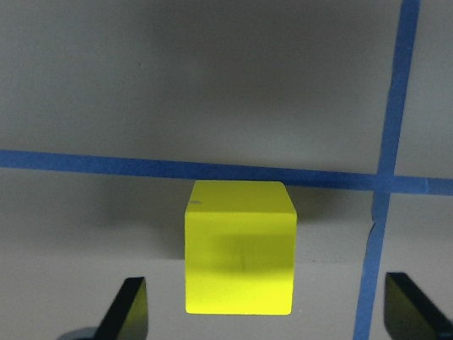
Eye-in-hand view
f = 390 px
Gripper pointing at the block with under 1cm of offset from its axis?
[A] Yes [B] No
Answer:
[B] No
